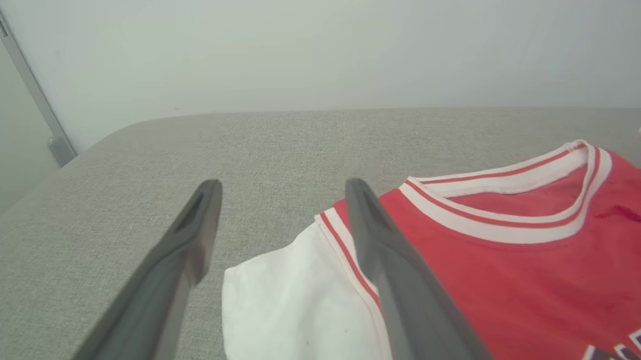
farther from camera: the wall near (335, 23) than the point at (611, 177)? Yes or no?
yes
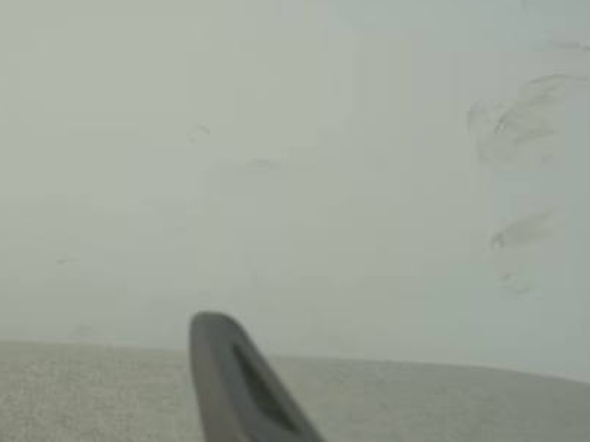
farther from camera: the point at (303, 324) than the pale wall near (46, 64)? Yes or no?
yes
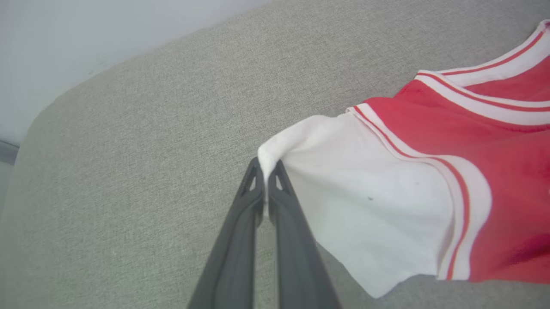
farther from camera: the point at (367, 44) than the smooth bluish-white wall near (85, 34)? Yes or no?
no
